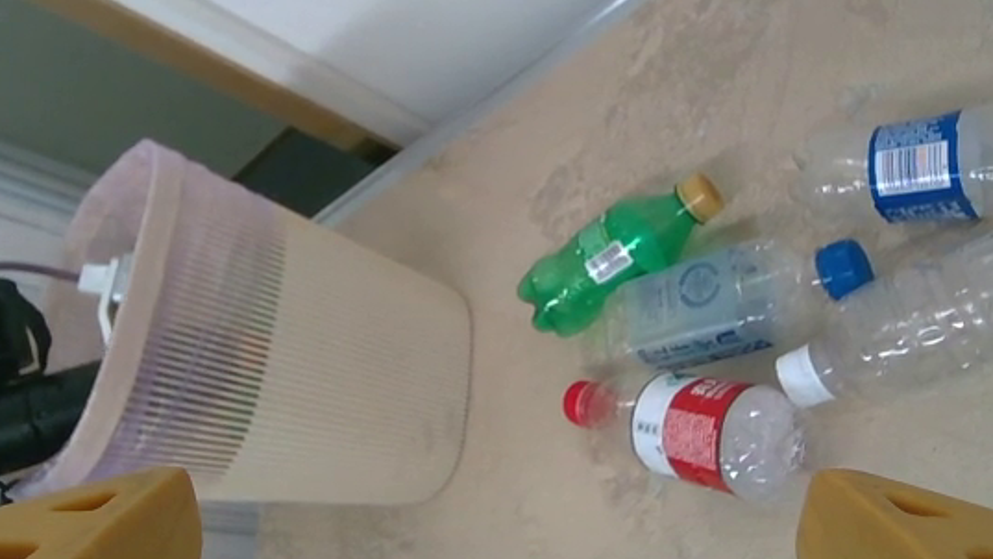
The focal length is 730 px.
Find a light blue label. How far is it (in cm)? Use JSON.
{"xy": [914, 174], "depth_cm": 36.5}
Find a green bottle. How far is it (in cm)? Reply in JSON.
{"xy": [638, 236], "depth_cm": 48.7}
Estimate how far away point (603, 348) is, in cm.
54.5
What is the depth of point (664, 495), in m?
0.47
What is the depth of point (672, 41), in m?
0.60
